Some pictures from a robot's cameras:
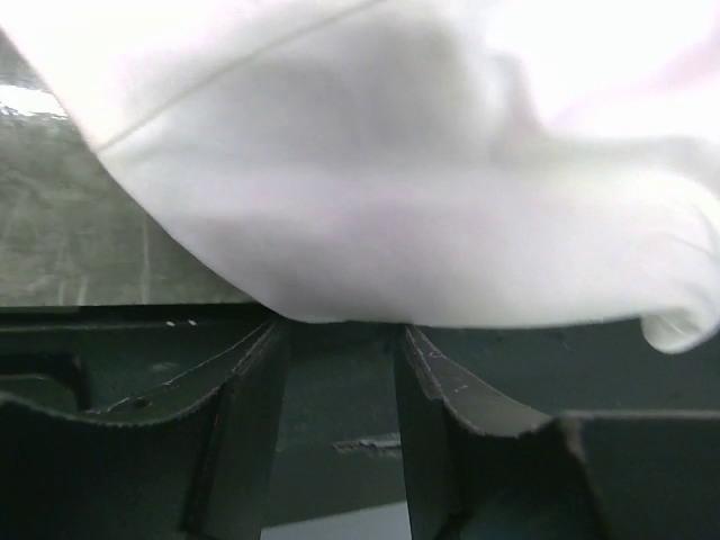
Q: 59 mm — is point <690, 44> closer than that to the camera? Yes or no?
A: No.
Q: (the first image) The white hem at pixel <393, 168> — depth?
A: It's 128 mm away.
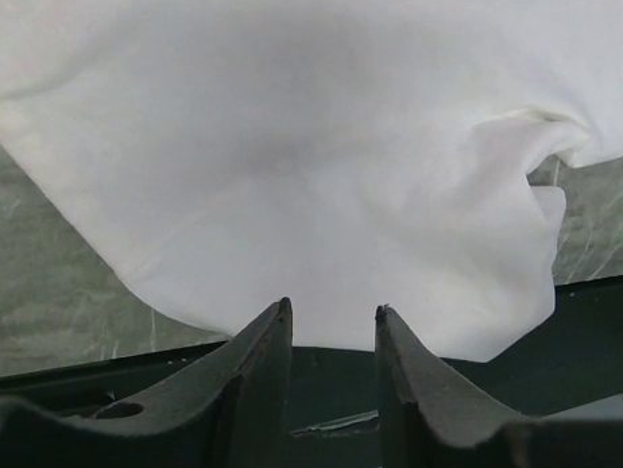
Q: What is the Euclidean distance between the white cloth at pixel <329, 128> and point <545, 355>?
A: About 242 mm, straight-line.
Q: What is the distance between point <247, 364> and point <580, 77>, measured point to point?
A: Roughly 258 mm in a straight line.
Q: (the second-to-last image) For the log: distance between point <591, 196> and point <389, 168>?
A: It comes to 66 mm.
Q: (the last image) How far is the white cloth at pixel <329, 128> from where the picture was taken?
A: Its depth is about 240 mm.
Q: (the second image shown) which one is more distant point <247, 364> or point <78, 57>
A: Looks like point <78, 57>.
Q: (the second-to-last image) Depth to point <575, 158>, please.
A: Maybe 133 mm.
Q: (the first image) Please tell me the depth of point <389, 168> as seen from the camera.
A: Roughly 128 mm from the viewpoint.
